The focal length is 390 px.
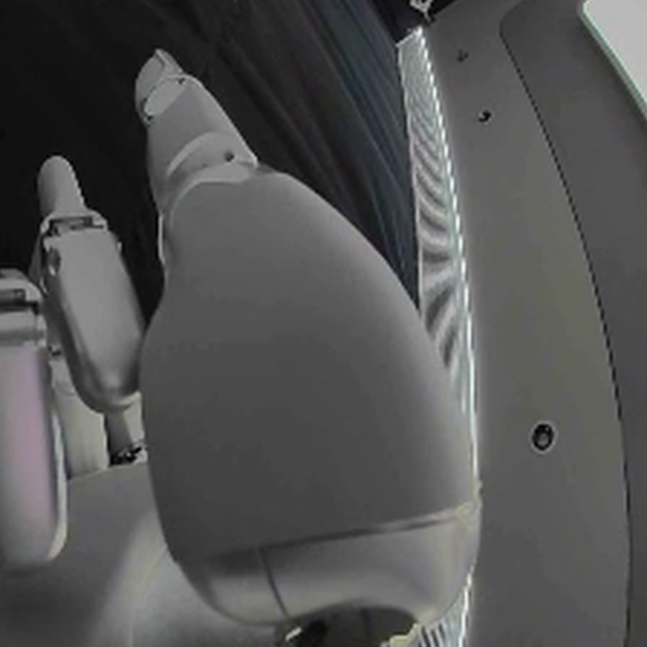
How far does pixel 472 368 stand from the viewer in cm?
155.2

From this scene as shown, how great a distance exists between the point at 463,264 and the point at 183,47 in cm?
142.0

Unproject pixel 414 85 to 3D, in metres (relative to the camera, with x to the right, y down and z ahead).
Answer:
(0.702, -1.249, 2.545)

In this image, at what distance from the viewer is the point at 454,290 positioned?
1.73 meters

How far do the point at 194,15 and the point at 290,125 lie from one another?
1.275 feet

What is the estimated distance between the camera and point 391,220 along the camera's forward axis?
1.70 meters

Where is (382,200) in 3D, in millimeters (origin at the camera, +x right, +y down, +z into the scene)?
(261, -399, 1657)

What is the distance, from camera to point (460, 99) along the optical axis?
2.25 meters

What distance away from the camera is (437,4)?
2.76 metres

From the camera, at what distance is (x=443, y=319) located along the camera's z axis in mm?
1700

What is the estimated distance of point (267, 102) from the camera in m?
1.01

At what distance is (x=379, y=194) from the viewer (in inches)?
64.65

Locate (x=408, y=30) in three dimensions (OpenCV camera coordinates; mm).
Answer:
(835, -1838, 2921)

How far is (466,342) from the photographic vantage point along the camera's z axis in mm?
1606

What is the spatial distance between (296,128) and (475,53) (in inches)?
73.97

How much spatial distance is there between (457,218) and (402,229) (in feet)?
1.02
